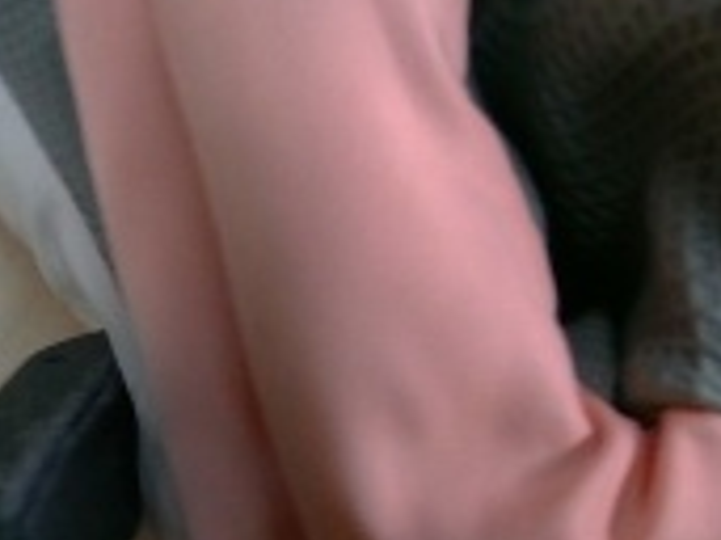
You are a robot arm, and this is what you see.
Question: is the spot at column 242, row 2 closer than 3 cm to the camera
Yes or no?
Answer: No.

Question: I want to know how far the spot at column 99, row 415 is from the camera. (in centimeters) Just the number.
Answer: 7.9

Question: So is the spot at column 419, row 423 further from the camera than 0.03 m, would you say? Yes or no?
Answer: Yes.

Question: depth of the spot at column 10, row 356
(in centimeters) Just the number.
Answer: 10.0

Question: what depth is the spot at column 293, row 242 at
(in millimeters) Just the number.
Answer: 64

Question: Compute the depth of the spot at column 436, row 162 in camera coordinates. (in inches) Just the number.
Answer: 2.5

